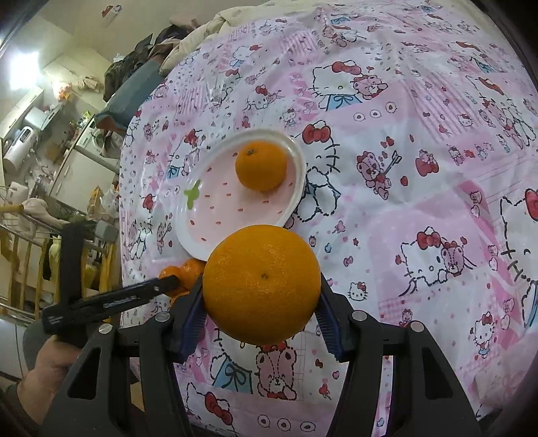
Operator: how wide is the small orange near <262, 161>, more than 0.14 metres?
Robot: nope
Operator: How far does the plate lie from the point of view of this shot? Tell me briefly.
Robot: The plate sits about 0.30 metres away.
Operator: How far away from the viewer does the large orange near <262, 276> sit? Tell me briefly.
Robot: I'd estimate 0.09 metres.
Operator: Compute the depth of the small orange near <262, 161> in camera coordinates. Tell me briefly.
Robot: The camera is 0.22 metres from the small orange near <262, 161>.
